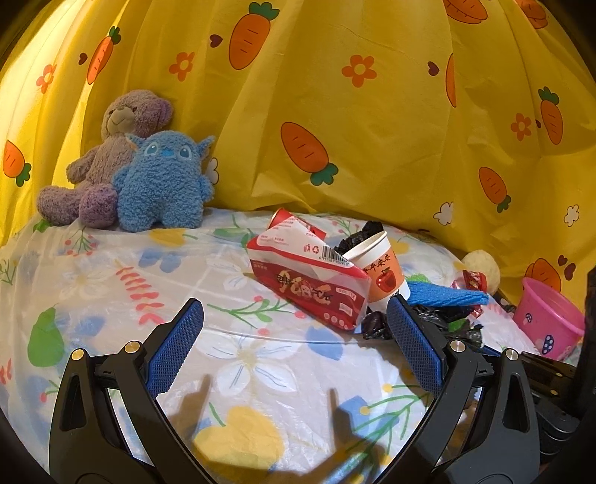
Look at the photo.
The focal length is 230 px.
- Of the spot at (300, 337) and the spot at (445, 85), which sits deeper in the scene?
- the spot at (445, 85)
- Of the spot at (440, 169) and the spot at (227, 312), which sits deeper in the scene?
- the spot at (440, 169)
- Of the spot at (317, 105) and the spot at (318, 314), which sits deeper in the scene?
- the spot at (317, 105)
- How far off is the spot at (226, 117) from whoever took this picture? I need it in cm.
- about 41.4 cm
